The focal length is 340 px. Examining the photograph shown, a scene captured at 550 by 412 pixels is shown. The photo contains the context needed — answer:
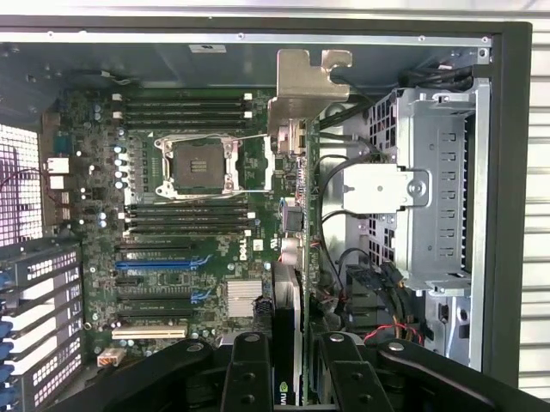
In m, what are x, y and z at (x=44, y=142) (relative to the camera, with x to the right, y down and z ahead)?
(-0.250, -0.074, 0.364)

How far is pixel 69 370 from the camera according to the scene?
370 millimetres

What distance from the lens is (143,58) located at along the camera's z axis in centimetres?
29.9

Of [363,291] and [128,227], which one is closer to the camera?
[363,291]

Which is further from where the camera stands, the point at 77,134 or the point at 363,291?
the point at 77,134

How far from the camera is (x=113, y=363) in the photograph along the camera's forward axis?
1.258 feet

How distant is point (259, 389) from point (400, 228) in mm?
290

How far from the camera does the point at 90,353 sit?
407 mm

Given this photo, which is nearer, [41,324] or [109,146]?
[41,324]

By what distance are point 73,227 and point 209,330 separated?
0.664ft

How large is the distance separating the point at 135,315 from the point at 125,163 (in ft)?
0.60

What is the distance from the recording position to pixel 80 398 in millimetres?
74

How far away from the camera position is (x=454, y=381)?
0.271 ft

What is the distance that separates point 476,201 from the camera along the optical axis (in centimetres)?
26.9

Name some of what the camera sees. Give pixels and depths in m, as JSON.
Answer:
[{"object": "drive cage", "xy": [438, 172], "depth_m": 0.329}]

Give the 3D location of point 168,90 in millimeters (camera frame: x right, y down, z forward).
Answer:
(-123, -139, 391)

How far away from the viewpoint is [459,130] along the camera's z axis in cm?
32.6

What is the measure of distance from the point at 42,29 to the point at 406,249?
357 mm
